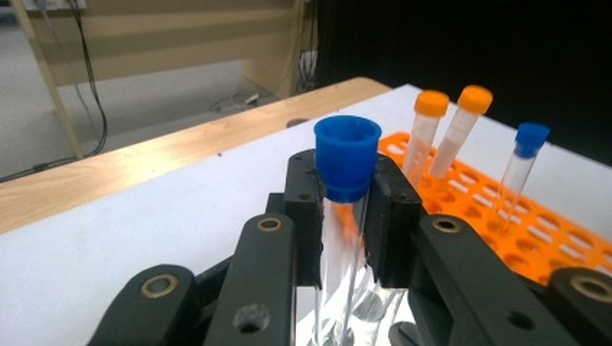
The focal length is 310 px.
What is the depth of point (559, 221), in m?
0.247
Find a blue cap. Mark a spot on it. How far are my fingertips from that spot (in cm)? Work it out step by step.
Where the fingertips would meet: pixel (333, 178), depth ≈ 11.2 cm
Blue cap: pixel (347, 133), depth ≈ 9.1 cm
Forward = object depth − fingertip depth = 9.1 − 11.2 = -2.1 cm
Right of the fingertips ≈ 0.2 cm
Down from the fingertips ≈ -1.3 cm
Total distance = √(forward² + right² + down²) = √((-2.1)² + 0.2² + (-1.3)²) = 2.5 cm
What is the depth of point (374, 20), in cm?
131.1
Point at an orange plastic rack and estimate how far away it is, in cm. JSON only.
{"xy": [543, 242], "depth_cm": 22.6}
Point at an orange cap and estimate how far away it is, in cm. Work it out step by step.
Pixel: (475, 101)
Edge pixels: (462, 92), (489, 105)
Size in the image = √((489 − 462)² + (105 − 92)²) = 30 px
Real size ≈ 2.1 cm
Distance from the camera = focal length × real size ÷ size in the image = 310 × 2.1 ÷ 30 = 21.7 cm
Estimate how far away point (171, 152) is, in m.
0.385
